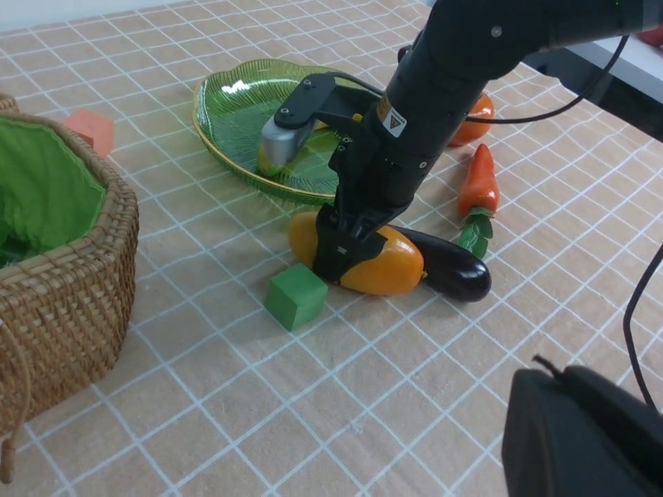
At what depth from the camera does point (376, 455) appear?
17.39 inches

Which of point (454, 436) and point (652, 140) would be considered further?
point (652, 140)

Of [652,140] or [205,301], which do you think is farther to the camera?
[652,140]

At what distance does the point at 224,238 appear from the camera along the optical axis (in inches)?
22.34

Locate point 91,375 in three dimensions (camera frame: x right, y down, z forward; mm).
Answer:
(-161, 85, 413)

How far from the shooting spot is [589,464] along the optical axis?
0.08 metres

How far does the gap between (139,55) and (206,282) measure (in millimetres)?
389

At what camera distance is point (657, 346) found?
605mm

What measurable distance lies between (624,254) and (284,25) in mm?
571

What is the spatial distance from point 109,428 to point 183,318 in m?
0.11

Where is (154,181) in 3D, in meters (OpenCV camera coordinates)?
(-0.172, -0.065, 0.601)

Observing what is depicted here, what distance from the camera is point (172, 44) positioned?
0.81 metres

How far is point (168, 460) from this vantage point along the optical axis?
15.65 inches

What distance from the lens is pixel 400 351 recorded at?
52.1 centimetres

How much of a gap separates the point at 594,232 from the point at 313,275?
1.268 ft

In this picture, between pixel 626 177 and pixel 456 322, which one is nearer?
pixel 456 322

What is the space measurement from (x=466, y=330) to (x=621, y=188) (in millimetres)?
385

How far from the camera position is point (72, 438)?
0.39 meters

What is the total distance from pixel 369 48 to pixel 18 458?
763mm

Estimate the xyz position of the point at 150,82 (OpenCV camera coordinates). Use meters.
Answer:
(-0.212, -0.195, 0.730)

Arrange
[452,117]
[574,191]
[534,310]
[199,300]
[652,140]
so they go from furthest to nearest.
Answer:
[652,140] > [574,191] > [534,310] > [199,300] > [452,117]

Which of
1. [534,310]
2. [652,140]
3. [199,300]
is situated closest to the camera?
[199,300]

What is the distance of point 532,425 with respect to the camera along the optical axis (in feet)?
0.32
